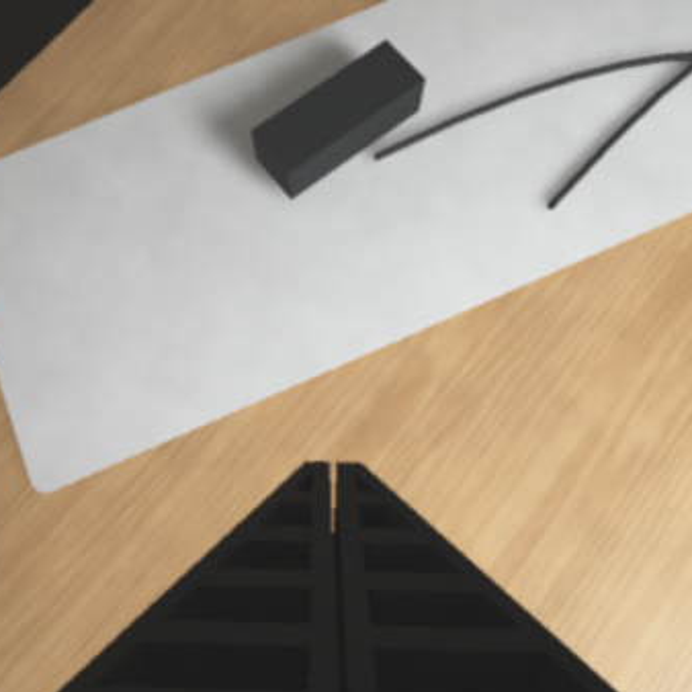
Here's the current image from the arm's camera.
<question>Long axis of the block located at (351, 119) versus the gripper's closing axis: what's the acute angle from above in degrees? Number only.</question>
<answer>38</answer>
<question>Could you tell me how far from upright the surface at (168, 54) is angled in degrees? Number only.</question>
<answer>90</answer>
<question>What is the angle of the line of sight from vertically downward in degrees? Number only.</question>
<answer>18</answer>
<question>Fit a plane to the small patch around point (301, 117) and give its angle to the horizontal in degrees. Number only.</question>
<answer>0</answer>
